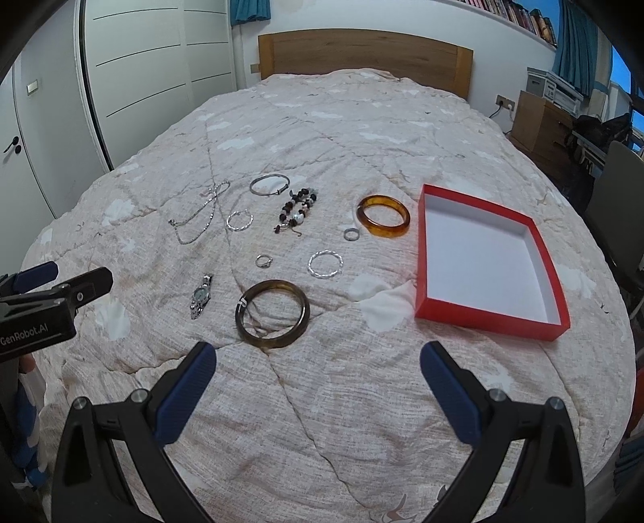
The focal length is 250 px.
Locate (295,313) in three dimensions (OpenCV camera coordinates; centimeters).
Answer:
(-2.2, 4.1, 23.8)

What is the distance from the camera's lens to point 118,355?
0.682 feet

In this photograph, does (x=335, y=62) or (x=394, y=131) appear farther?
(x=335, y=62)

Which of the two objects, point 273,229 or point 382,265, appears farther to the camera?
point 273,229

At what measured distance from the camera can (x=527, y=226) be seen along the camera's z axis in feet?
0.944

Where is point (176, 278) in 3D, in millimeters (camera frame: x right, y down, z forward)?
(-176, 9, 273)

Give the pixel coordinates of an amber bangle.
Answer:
[383, 222]

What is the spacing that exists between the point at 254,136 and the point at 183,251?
417 mm

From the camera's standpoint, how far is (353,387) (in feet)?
0.602

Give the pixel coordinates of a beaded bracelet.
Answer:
(296,211)

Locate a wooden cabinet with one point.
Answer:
(539, 125)

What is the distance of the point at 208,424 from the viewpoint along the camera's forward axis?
16.9 centimetres

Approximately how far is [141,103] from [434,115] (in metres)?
1.427

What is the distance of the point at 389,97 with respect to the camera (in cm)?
93.7

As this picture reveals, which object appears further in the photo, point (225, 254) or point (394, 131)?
point (394, 131)

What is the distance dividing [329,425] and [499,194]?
1.657 feet

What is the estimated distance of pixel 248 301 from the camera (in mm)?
249

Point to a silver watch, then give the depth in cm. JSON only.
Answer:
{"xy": [201, 296], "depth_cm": 25.7}

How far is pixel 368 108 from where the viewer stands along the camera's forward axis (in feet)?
2.662

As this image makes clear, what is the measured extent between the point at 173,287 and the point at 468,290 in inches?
13.77

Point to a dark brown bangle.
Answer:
(273, 314)

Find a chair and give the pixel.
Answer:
(616, 193)

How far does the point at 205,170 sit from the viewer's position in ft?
1.446
